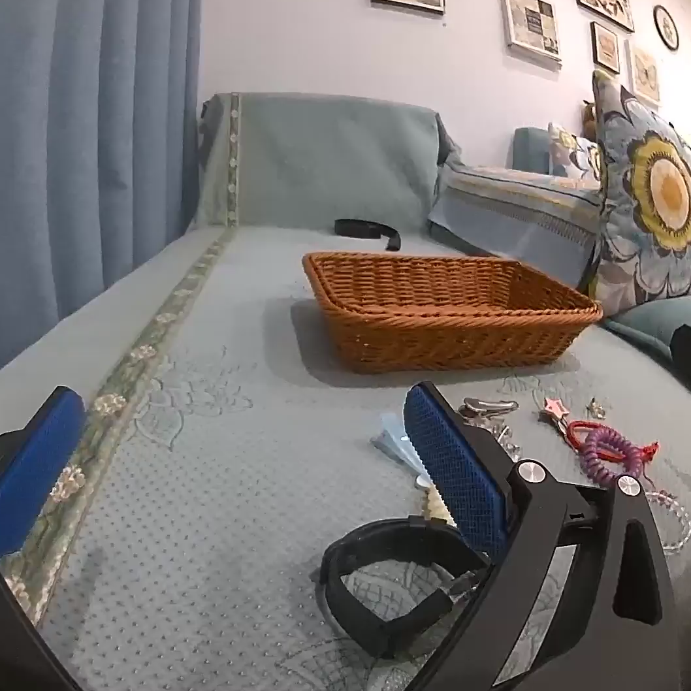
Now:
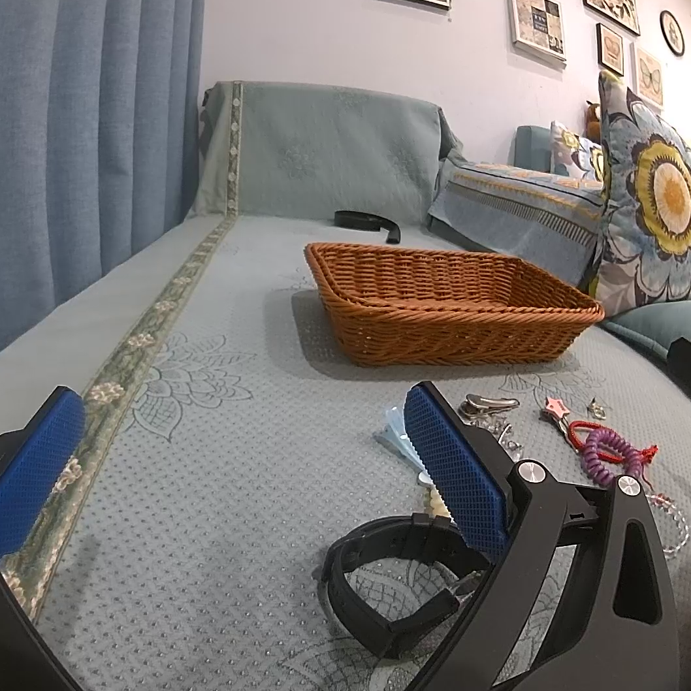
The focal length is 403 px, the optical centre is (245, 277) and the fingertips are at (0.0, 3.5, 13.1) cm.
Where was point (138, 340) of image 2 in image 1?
[140, 352]
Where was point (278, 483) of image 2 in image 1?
[277, 489]
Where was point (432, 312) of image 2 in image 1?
[429, 318]
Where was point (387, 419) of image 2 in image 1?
[384, 425]
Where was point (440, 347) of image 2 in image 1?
[437, 352]
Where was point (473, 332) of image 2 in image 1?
[470, 335]
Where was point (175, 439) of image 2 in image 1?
[176, 448]
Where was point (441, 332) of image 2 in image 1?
[437, 337]
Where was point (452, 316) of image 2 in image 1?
[448, 321]
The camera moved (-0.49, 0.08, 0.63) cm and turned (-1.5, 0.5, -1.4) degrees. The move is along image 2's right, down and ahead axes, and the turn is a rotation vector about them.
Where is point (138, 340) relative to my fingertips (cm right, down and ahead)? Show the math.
Match in image 1: (140, 352)
Lens distortion: small
Without the rotation = (140, 352) rotated by (1.5, -0.5, 1.4) degrees = (135, 339)
Shift in x = 135 − 138 = -3 px, too small to triangulate
Depth ≈ 35.2 cm
Right of the camera ≈ -9.7 cm
Down from the camera ≈ 5.7 cm
Offset = (right, down, depth) − fingertips = (-9.7, 5.7, 35.2) − (0.0, 3.5, 13.1) = (-9.7, 2.2, 22.1) cm
Between the fingers? no
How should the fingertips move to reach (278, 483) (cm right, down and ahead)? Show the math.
Match in image 1: (277, 489)
Lens distortion: too large to triangulate
Depth ≈ 19.2 cm
Right of the camera ≈ 1.8 cm
Down from the camera ≈ 10.9 cm
Offset = (right, down, depth) − fingertips = (1.8, 10.9, 19.2) − (0.0, 3.5, 13.1) = (1.8, 7.4, 6.1) cm
Between the fingers? no
